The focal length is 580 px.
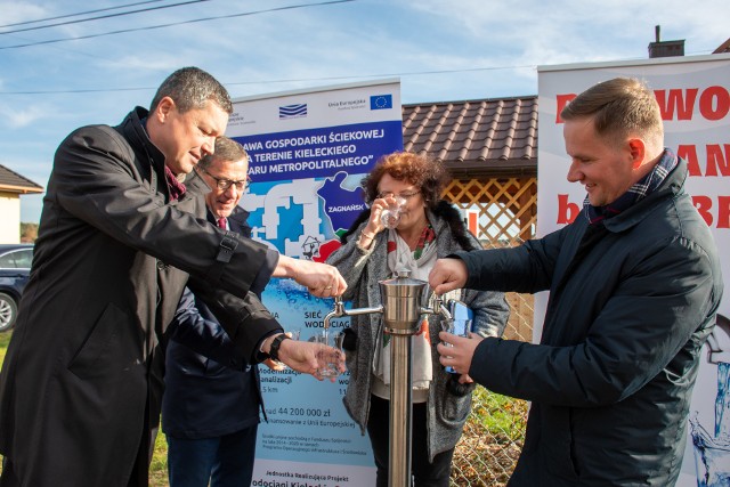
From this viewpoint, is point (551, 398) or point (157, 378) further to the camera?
point (157, 378)

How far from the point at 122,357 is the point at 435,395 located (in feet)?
4.54

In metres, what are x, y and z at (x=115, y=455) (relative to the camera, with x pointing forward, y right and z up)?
(1.69, -0.73, -0.62)

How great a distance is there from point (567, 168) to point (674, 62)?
677mm

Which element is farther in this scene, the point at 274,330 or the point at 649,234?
the point at 274,330

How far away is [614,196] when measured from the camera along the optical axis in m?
1.59

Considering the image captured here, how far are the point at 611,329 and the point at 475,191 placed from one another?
6833mm

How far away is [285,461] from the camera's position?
11.5ft

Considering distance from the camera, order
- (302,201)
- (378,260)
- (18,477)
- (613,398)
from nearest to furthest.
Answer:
(613,398) < (18,477) < (378,260) < (302,201)

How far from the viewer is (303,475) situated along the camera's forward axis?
3.45m

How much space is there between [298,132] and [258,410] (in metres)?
1.66

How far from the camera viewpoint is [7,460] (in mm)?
1747

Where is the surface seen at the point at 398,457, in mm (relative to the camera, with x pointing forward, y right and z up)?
(1640, 95, -606)

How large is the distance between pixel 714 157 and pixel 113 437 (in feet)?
8.99

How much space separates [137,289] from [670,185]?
1513 millimetres

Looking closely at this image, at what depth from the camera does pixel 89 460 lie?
165 cm

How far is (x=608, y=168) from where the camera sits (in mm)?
1545

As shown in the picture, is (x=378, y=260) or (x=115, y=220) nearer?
(x=115, y=220)

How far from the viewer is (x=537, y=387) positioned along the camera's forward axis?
1.47 meters

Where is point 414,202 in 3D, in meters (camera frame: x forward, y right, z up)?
(2.81, 0.24, 0.20)

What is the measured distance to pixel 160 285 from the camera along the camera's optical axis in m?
1.84

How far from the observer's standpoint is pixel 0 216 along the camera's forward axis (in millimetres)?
19641

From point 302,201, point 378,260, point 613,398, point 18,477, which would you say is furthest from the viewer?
point 302,201
